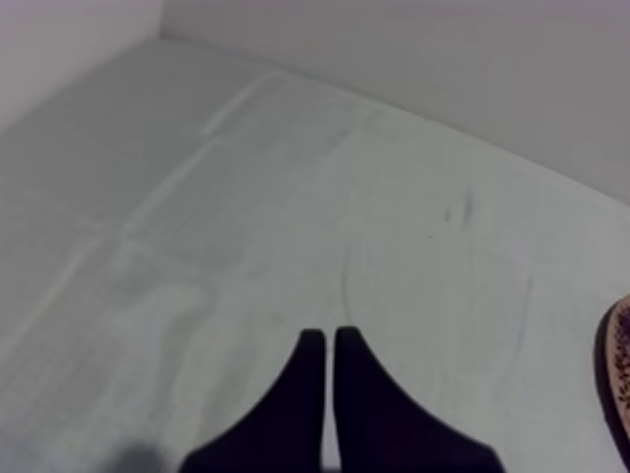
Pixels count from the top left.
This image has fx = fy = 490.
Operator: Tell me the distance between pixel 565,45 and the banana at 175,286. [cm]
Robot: I don't see a banana.
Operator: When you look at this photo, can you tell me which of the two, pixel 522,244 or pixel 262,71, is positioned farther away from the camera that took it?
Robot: Pixel 262,71
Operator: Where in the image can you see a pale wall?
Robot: 507,64
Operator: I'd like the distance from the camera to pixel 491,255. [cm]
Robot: 46.5 cm
